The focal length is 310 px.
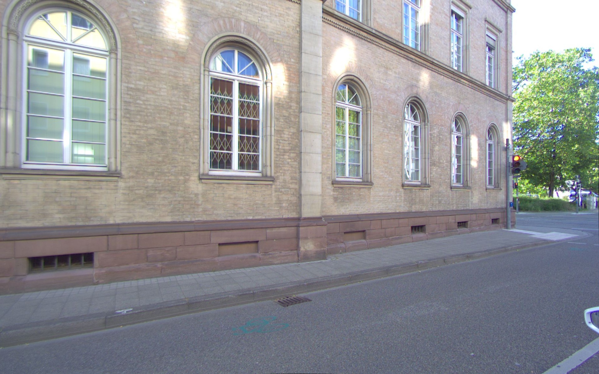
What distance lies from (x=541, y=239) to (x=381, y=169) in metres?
6.51

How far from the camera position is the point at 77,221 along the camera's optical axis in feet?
16.5

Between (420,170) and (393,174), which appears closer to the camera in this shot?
(393,174)

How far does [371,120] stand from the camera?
350 inches

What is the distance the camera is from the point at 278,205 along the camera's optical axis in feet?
22.1

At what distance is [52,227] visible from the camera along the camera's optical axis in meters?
4.86

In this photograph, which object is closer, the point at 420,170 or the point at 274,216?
the point at 274,216

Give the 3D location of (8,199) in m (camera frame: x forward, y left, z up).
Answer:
(4.64, 4.43, -0.15)

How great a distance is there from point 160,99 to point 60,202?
2307 mm

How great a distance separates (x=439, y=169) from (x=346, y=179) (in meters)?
4.86

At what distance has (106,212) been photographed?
206 inches

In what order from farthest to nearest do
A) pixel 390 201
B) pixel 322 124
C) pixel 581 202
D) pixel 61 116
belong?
pixel 581 202
pixel 390 201
pixel 322 124
pixel 61 116

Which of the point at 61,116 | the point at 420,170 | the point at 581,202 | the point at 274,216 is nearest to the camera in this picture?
the point at 61,116

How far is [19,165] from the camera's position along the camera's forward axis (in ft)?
15.9

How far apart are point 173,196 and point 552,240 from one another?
12.4 m

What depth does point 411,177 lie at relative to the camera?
34.4ft

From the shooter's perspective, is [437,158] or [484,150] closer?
[437,158]

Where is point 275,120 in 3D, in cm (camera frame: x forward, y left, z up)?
(667, 57, 144)

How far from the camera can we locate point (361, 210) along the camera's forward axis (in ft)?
28.1

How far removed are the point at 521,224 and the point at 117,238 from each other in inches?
688

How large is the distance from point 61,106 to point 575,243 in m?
14.0

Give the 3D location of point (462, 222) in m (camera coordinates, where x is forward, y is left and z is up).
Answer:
(12.22, -6.38, -1.26)

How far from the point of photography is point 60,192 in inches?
194
